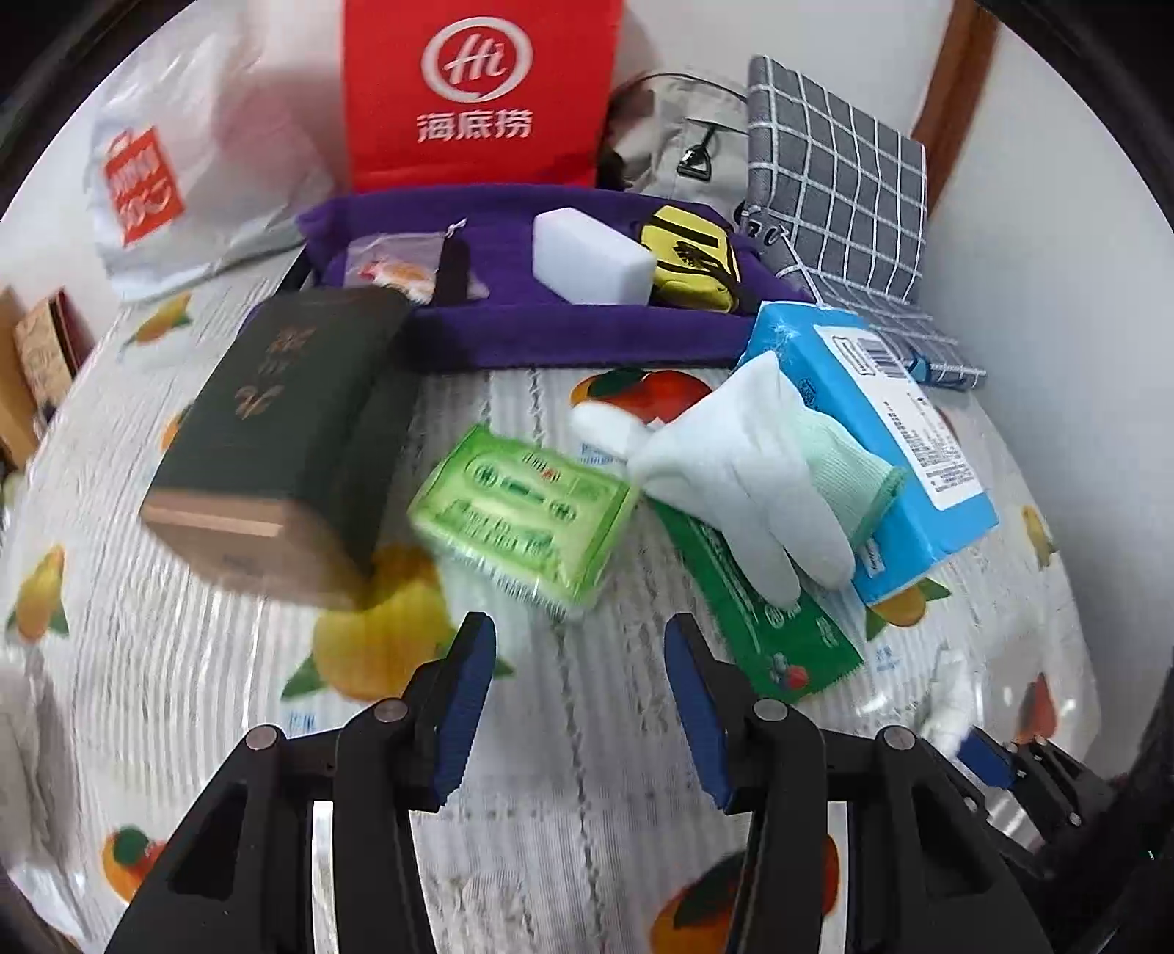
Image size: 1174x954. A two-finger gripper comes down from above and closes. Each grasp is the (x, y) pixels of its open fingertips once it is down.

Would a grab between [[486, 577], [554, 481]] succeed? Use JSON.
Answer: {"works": false, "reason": "too_narrow"}

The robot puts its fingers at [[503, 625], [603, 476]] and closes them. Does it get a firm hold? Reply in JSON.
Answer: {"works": true}

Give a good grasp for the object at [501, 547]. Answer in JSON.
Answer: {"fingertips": [[486, 632], [598, 462]]}

